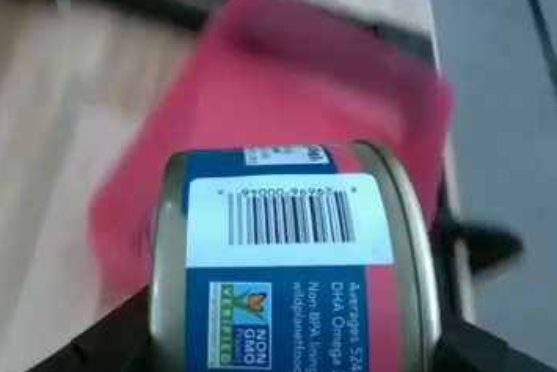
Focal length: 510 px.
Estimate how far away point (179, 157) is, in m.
0.098
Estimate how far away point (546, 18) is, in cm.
237.7
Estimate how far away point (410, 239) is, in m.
0.082
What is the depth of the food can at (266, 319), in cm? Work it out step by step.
Physical span ≈ 4.4 cm
Edges: (151, 319), (438, 319)
Span in pixels = 438 − 151 = 287 px
Distance from the camera = focal length × physical span / span in pixels = 510 × 4.4 / 287 = 7.8 cm
